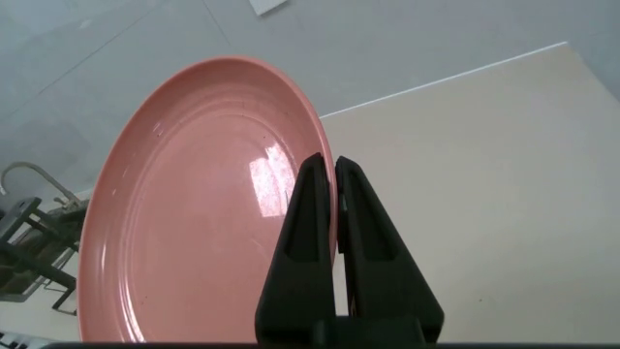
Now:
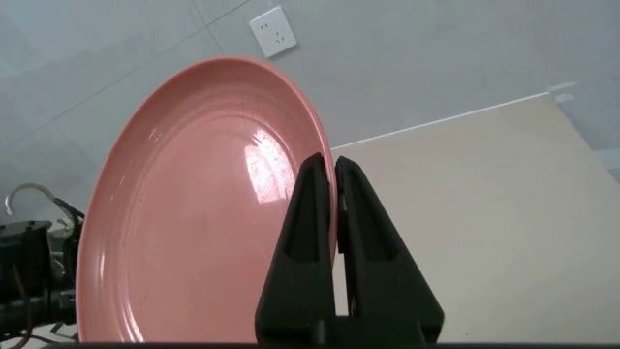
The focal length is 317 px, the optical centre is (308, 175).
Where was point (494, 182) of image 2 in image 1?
[506, 140]
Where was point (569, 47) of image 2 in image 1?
out of view
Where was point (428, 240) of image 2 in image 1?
[435, 204]
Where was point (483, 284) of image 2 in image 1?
[496, 247]
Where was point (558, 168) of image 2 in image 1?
[578, 121]
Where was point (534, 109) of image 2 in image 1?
[549, 60]
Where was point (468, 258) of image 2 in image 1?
[479, 220]
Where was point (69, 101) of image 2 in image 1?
[53, 74]
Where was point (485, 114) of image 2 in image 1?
[495, 70]
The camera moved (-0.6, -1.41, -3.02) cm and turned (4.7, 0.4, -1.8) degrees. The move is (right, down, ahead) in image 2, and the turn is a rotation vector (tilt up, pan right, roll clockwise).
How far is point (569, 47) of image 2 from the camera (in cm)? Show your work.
Match in image 1: out of view, so can't triangulate
Depth by eye ~ 53.3 cm
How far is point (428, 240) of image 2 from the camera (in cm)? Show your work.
Match in image 1: (435, 204)
Lens distortion: small
Corrected for the turn = (435, 204) rotated by (-4.7, -0.4, 1.8) degrees = (432, 234)
Disparity in y = 234 - 240 = -6 px, too small to triangulate
Depth by eye ~ 40.8 cm
